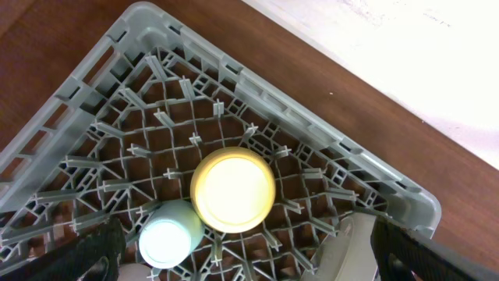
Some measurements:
Judging by the image, how wide do you think the yellow bowl is?
[A] 449 millimetres
[B] 171 millimetres
[C] 277 millimetres
[D] 106 millimetres
[D] 106 millimetres
Along the viewing direction, how far away is the yellow bowl?
[A] 152 millimetres
[B] 313 millimetres
[B] 313 millimetres
